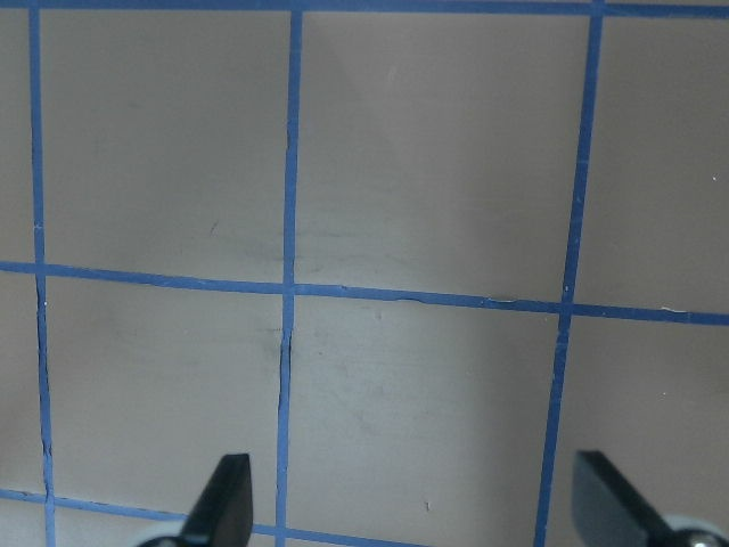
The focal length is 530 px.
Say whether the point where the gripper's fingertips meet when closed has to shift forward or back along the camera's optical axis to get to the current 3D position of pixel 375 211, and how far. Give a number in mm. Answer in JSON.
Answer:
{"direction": "forward", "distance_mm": 291}

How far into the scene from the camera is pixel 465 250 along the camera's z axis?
44.7 cm

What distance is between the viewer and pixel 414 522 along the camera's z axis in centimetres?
48.8

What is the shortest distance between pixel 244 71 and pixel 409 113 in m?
0.14

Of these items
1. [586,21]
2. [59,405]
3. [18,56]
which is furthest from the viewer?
[59,405]

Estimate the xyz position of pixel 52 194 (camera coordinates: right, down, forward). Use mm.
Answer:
(-292, -72, 484)

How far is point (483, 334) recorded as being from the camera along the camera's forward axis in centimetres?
45.6

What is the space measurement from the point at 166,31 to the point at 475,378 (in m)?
0.40

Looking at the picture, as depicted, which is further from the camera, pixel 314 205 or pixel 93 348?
pixel 93 348

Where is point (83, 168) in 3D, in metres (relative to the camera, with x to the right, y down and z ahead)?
(-0.259, -0.095, 0.477)

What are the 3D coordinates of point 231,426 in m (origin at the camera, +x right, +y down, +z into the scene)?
(-0.130, 0.145, 0.496)

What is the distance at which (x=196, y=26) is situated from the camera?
0.45 meters

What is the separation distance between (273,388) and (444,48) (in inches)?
12.97

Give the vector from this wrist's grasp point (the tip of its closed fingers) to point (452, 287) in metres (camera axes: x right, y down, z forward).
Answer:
(0.060, -0.045, 0.293)

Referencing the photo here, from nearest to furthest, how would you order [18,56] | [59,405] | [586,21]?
[586,21] < [18,56] < [59,405]

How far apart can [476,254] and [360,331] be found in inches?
4.78

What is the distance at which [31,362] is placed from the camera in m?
0.51

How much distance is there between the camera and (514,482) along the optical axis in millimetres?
471

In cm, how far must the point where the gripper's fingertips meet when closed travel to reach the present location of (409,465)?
34.2

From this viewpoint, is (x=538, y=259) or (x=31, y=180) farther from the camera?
(x=31, y=180)

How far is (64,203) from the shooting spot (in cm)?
48.4

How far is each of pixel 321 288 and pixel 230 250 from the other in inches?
3.51

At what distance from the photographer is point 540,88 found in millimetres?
422

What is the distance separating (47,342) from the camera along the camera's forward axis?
507 mm

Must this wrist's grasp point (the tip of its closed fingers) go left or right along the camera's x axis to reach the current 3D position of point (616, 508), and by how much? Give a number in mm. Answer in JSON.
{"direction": "right", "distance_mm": 44}

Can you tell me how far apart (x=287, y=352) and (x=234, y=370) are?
0.06m

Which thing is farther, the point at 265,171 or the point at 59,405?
the point at 59,405
